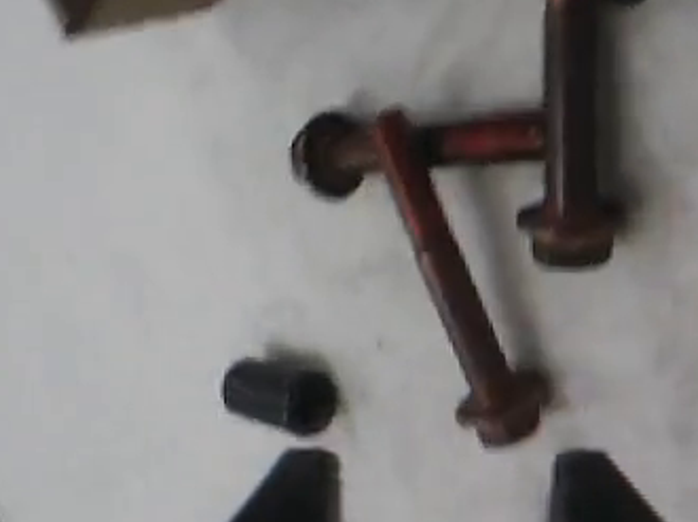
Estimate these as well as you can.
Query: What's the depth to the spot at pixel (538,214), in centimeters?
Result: 18.9 centimeters.
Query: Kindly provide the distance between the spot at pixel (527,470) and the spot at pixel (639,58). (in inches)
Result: 4.0 inches.
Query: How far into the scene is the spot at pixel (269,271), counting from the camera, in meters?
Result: 0.296 meters.
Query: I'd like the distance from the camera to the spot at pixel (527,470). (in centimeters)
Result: 23.4 centimeters.
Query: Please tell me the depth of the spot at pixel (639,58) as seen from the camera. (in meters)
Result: 0.179 meters.
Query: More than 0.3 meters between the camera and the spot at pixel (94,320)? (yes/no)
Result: Yes.
